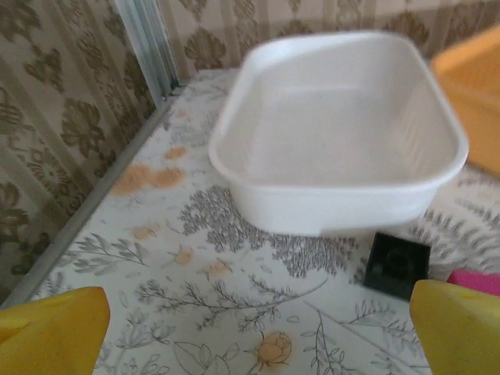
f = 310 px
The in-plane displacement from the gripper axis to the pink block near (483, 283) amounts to 11 cm right and 4 cm down.
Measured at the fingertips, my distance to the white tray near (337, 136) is 25 cm.
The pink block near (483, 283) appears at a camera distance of 15 cm.
